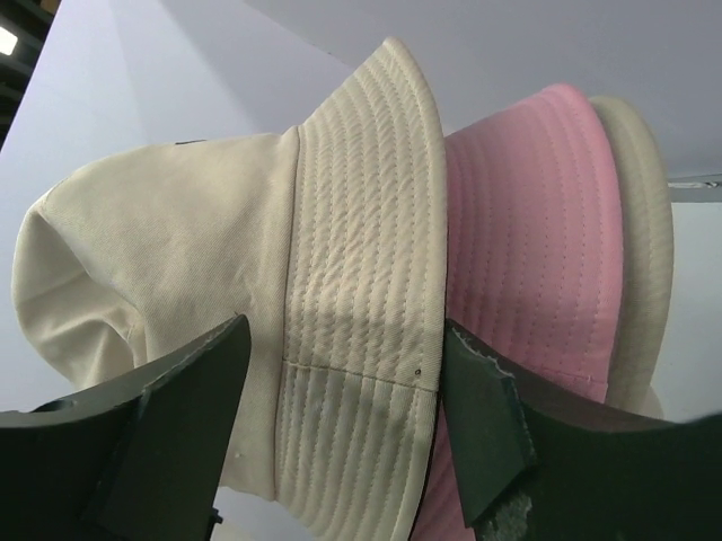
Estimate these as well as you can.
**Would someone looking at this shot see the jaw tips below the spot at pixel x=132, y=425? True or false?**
false

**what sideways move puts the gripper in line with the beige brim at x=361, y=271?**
right 0.006 m

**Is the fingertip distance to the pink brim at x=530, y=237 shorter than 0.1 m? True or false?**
true

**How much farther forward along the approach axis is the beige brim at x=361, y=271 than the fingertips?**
approximately 0.013 m

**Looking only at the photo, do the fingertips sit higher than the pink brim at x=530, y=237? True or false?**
false

